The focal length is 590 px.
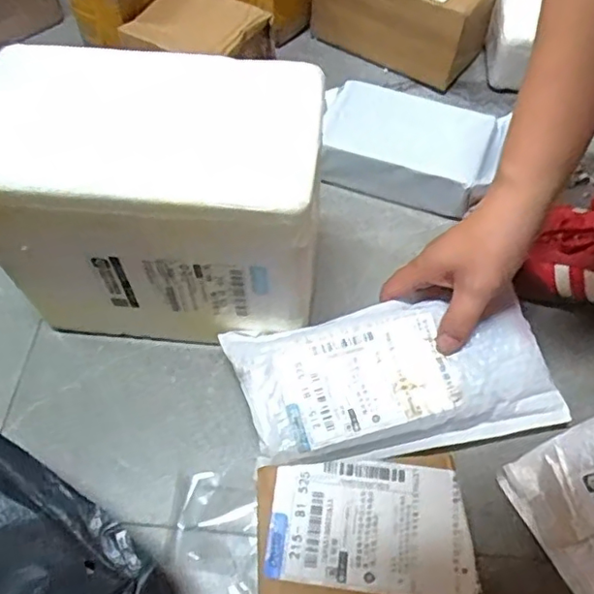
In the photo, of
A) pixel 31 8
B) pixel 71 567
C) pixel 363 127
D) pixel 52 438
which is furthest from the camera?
pixel 31 8

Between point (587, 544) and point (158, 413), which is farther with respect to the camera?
point (158, 413)

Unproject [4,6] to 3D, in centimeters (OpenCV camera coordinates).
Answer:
(-36.2, -35.9, 72.4)

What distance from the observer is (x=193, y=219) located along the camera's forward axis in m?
0.36

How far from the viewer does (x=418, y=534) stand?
1.172 feet

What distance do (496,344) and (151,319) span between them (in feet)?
0.91

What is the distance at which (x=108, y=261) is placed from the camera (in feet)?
1.36

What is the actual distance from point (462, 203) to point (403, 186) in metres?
0.06

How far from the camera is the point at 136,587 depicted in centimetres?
33.2

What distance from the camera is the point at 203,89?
440 millimetres

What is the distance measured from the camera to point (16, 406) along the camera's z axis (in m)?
0.48

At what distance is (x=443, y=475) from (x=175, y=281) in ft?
0.74

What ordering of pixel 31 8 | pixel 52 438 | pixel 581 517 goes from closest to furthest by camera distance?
pixel 581 517 < pixel 52 438 < pixel 31 8

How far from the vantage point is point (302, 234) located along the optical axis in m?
0.37

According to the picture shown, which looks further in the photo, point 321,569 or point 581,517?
point 581,517

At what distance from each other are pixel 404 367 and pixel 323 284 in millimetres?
128

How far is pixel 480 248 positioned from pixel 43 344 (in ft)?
1.22

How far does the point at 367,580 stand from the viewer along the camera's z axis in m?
0.34

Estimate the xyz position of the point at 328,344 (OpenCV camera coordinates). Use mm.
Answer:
(24, 36, 450)

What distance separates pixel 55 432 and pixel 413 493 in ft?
0.94

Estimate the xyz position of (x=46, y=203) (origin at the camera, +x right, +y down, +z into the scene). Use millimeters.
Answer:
(-153, -57, 360)

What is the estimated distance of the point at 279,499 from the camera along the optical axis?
1.208ft
